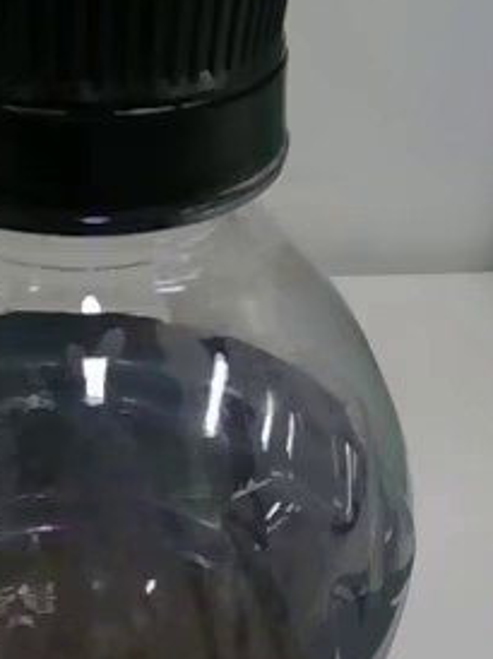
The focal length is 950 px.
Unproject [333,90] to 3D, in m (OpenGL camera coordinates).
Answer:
(0.029, 0.081, -0.320)

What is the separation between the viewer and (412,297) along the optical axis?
361mm

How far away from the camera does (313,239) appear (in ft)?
1.16

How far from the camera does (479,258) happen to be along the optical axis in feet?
1.24

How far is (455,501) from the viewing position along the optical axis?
0.907ft

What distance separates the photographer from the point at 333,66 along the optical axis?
31.5 centimetres

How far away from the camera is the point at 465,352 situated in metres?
0.34

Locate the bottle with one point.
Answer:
[68,491]

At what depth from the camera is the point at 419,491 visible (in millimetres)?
278

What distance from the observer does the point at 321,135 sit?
330 millimetres
